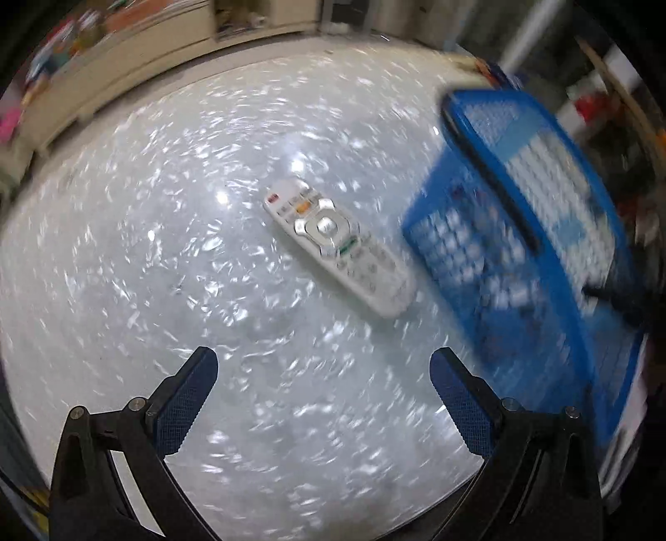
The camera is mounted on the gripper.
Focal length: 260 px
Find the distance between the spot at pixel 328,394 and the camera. 185 millimetres from the camera.
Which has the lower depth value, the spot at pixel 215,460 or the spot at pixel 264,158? It's the spot at pixel 215,460.
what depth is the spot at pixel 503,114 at Its depth is about 149 millimetres.
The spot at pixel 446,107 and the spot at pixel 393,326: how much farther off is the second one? I'd say 106 millimetres.
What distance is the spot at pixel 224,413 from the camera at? Roughly 170 millimetres from the viewpoint.
